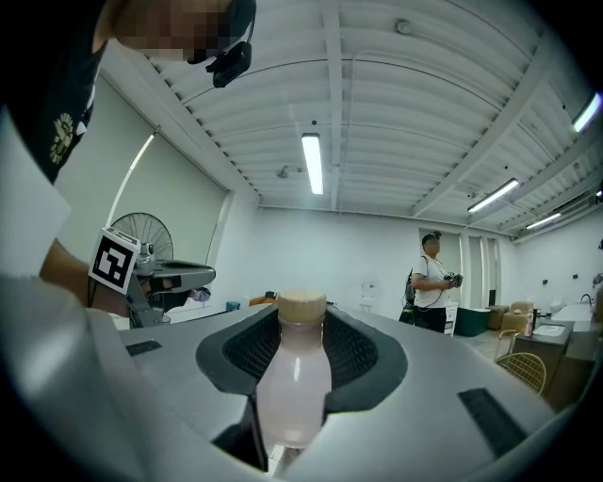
Q1. distance from camera to the spot at (338,229) in feet?
A1. The spot at (338,229) sits 10.8 ft from the camera.

Q2. how far away is the spot at (371,205) from the camera in this shot
Measure in feet.
A2. The estimated depth of the spot at (371,205) from the camera is 10.2 ft.

Q3. Figure out whether the spot at (371,202) or the spot at (199,312) is nearer the camera.
A3. In this photo, of the spot at (199,312) and the spot at (371,202), the one closer to the camera is the spot at (199,312).

Q4. Estimate how far from the lens the spot at (187,183) is. Measure in feet.
A4. The spot at (187,183) has a depth from the camera of 6.2 ft.

Q5. What depth does the camera see the spot at (351,207) at in feet?
A5. The spot at (351,207) is at a depth of 10.5 ft.

Q6. Give the depth of the spot at (381,291) relative to the camera. Measure in feet.
A6. Seen from the camera, the spot at (381,291) lies at a depth of 9.1 ft.

Q7. Estimate the true distance between the spot at (371,205) and the spot at (187,183). Measure in feet.
A7. Taking depth into account, the spot at (371,205) and the spot at (187,183) are 12.2 ft apart.

